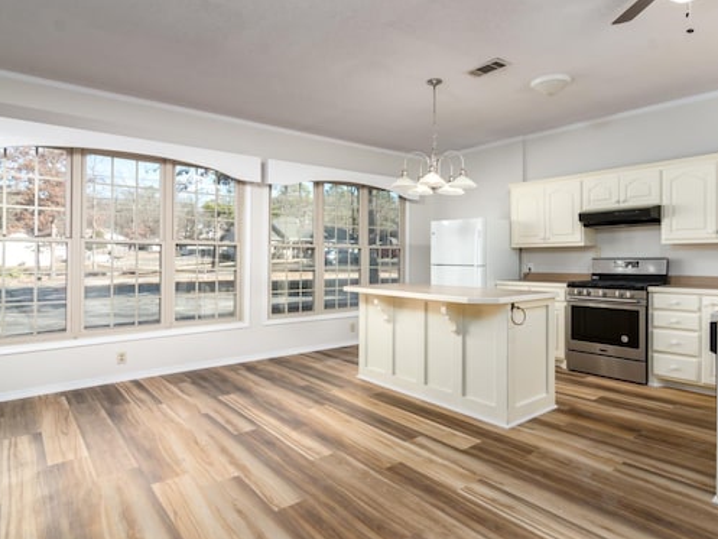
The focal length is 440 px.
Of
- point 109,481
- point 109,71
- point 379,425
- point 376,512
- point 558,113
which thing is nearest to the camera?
point 376,512

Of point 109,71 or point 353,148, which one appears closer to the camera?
point 109,71

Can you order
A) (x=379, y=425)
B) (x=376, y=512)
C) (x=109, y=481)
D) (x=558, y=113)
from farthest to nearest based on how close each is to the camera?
1. (x=558, y=113)
2. (x=379, y=425)
3. (x=109, y=481)
4. (x=376, y=512)

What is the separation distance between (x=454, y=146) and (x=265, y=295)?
319cm

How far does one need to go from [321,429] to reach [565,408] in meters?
1.86

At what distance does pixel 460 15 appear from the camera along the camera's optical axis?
8.69ft

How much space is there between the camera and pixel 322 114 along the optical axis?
4698 mm

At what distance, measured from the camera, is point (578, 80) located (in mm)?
3584

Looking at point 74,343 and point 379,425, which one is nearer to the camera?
point 379,425

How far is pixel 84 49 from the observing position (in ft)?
10.8

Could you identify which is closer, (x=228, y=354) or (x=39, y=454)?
(x=39, y=454)

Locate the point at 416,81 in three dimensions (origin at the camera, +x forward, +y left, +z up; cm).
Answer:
(371, -50, 159)

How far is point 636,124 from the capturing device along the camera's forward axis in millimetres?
4363

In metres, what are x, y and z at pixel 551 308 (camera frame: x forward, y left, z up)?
(3.33, -1.48, -0.30)

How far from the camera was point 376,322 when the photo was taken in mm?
4125

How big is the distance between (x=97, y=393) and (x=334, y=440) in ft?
7.70

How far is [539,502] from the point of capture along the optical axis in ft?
6.79

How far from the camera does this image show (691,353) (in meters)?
3.61

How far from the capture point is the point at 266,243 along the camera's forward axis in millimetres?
5238

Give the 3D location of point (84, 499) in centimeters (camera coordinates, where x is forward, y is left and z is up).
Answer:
(228, 131, -110)

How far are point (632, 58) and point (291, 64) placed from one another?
259cm

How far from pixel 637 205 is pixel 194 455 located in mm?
4266

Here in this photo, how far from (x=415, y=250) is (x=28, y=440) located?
4.83 m
